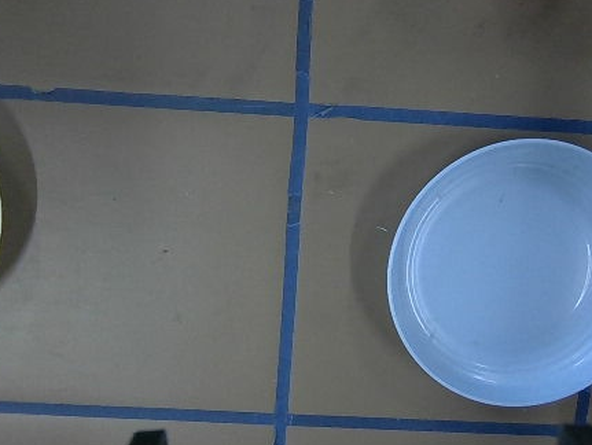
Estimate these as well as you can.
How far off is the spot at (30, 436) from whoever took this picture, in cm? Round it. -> Close to 51cm.
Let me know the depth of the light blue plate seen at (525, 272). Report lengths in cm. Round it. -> That's 48cm.
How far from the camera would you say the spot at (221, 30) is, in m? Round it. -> I'd estimate 0.45m.
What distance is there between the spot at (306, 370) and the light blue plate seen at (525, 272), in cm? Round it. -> approx 18cm
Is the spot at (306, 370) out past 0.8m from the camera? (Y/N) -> N
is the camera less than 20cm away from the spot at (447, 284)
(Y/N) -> N
